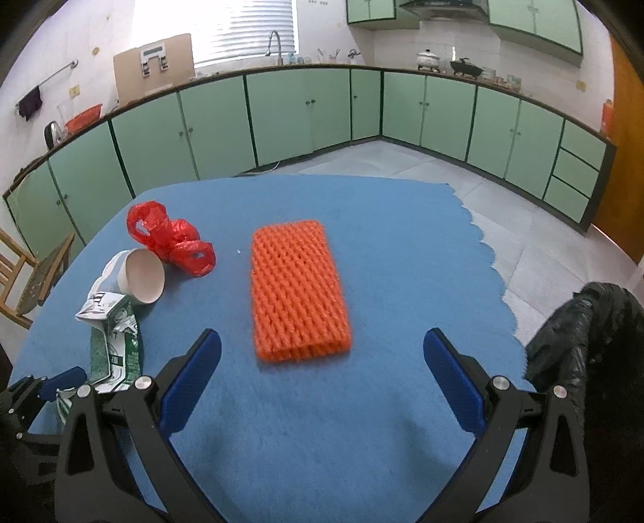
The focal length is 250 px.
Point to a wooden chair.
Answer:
(24,282)

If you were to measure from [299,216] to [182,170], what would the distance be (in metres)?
1.384

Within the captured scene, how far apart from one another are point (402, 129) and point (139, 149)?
2.085 meters

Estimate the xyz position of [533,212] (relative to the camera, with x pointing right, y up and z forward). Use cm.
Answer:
(143.4, 34.5, 120.3)

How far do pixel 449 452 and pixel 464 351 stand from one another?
70mm

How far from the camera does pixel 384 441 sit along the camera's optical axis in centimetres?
10.5

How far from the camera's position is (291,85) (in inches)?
53.26

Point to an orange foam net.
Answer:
(296, 290)

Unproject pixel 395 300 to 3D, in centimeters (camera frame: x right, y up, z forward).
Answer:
(5.3, -2.8, 17.7)

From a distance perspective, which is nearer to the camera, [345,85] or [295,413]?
[295,413]

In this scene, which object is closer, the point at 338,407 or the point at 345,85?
the point at 338,407

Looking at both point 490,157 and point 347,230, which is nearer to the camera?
point 347,230

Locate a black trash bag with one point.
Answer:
(588,342)

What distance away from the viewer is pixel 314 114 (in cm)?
159.9

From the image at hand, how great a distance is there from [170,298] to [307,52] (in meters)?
2.448

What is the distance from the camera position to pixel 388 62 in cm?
199.5

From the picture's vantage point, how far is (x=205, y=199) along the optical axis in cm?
31.7

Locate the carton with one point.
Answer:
(115, 342)

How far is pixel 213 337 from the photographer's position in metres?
0.100

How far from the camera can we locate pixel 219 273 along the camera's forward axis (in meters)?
0.206

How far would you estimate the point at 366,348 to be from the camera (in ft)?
0.492
